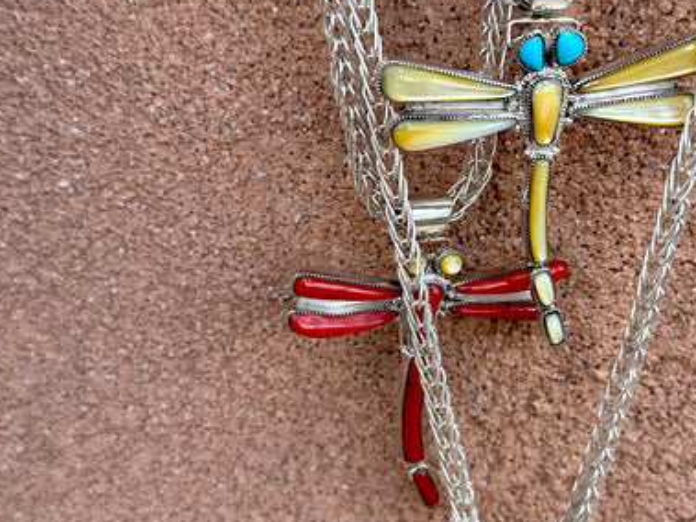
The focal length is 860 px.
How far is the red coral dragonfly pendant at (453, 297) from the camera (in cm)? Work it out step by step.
Edges: (294, 276), (567, 274)
Real size: about 3.9 cm
Size in the image = sqrt((567 - 294)^2 + (276 - 274)^2) = 273 px
Depth = focal length * real size / size in the image = 860 * 3.9 / 273 = 12.3 cm
